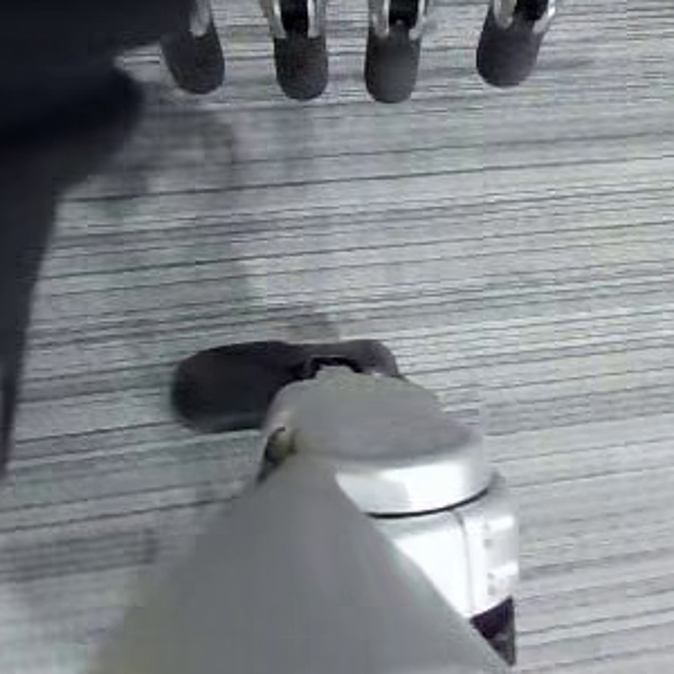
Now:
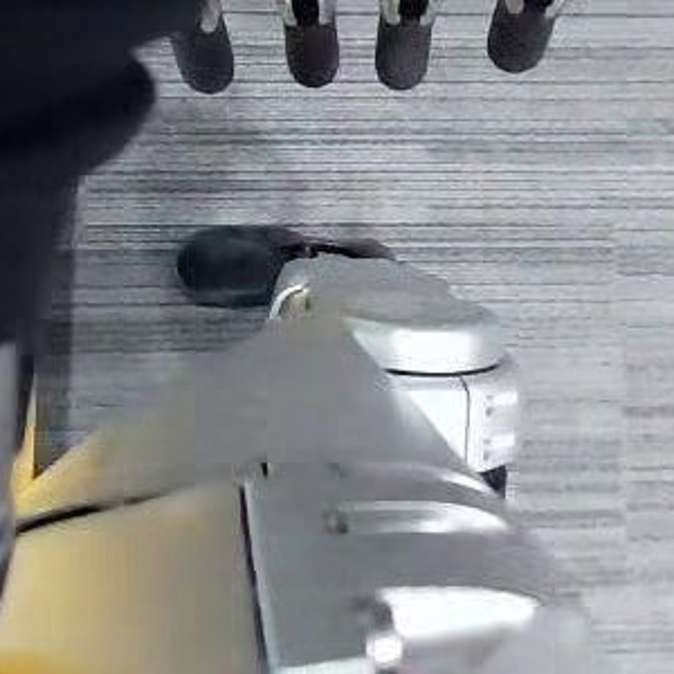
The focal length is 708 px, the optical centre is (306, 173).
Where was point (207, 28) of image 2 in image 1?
on the gripper
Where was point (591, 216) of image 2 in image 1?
[464, 377]
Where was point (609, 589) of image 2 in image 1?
out of view
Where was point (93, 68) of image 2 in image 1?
on the gripper
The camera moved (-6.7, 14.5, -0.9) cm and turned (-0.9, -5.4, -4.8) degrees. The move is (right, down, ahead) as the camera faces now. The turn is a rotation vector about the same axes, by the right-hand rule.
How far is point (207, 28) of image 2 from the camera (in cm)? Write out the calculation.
Same point in image 1: it moves with the camera, so can't triangulate
Depth ~ 22.8 cm
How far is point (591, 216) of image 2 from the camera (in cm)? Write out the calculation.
Same point in image 1: (464, 377)
Lens distortion: small
Without the rotation = (464, 377) rotated by (0.9, 5.4, 4.8) degrees = (517, 385)
Disparity in y = 385 - 216 = 169 px
Pixels from centre = 385 - 173 = 212 px
Depth = (focal length * move down - pixels from centre * move ahead) / disparity = (708 * 14.5 - 212 * (-0.9)) / 169 = (10266 - (-190.8)) / 169 = 10456.8 / 169 = 61.9 cm
